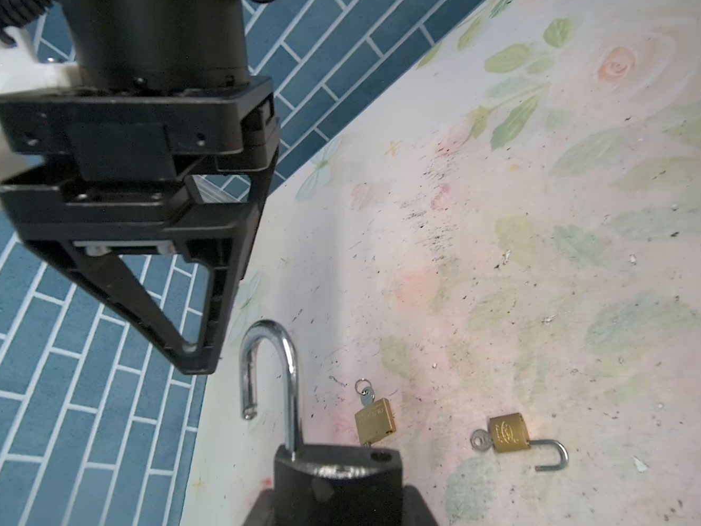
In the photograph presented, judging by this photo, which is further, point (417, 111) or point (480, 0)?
point (480, 0)

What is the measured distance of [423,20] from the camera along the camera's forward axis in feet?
1.74

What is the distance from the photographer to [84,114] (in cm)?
9.4

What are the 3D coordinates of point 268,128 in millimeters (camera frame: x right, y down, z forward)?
(-35, -51, 151)

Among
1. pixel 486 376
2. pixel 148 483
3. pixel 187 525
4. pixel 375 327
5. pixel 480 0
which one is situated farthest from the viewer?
pixel 480 0

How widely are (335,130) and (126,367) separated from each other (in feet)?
1.64

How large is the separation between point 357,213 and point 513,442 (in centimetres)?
30.6

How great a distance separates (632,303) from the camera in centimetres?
22.1

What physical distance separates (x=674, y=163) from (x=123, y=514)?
2.156 feet

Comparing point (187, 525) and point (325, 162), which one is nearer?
point (187, 525)

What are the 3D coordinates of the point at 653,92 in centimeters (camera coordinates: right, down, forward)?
(21.2, -11.0, 27.1)

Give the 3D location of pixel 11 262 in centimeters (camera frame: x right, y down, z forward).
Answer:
(-45.3, -0.1, 45.6)

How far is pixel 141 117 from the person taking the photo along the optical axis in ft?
0.31

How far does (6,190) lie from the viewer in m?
0.09

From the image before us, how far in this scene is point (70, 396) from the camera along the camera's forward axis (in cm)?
44.2

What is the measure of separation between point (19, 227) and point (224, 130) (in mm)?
62

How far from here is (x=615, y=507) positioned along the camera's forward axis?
184 millimetres

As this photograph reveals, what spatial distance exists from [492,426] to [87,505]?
0.50 metres

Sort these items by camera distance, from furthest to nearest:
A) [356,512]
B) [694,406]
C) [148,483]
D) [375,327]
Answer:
[148,483] > [375,327] > [694,406] > [356,512]

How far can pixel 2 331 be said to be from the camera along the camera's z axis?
0.42m

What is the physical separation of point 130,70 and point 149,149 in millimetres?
26

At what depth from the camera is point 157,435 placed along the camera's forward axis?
501 mm
